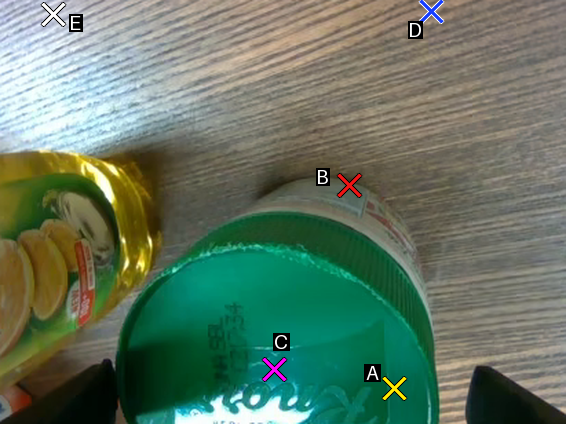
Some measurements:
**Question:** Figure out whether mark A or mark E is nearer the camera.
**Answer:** mark A

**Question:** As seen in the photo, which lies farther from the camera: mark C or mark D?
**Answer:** mark D

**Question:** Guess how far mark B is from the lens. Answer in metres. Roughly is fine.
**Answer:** 0.15

